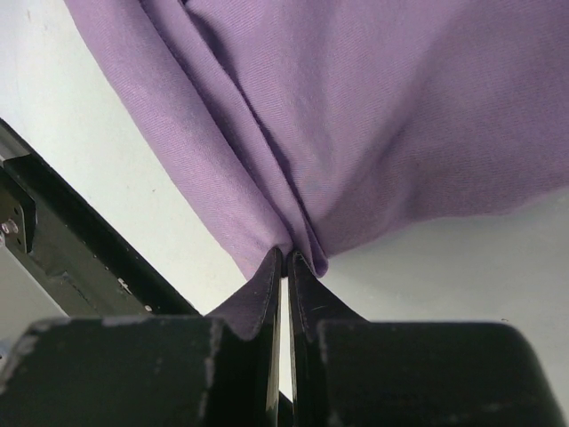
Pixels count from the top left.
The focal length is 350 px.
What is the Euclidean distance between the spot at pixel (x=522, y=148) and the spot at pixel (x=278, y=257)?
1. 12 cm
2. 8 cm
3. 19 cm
2.
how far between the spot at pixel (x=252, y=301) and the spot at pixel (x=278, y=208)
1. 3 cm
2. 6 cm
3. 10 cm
2.
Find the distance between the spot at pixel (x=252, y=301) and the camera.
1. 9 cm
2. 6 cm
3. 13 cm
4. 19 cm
1.
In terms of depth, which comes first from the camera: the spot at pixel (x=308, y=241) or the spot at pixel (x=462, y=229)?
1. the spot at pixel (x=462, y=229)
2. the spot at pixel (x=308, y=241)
1.
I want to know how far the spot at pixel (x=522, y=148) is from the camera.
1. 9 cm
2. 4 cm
1.
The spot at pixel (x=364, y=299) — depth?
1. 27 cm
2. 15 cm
2.
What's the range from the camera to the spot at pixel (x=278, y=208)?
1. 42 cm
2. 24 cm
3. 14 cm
3.
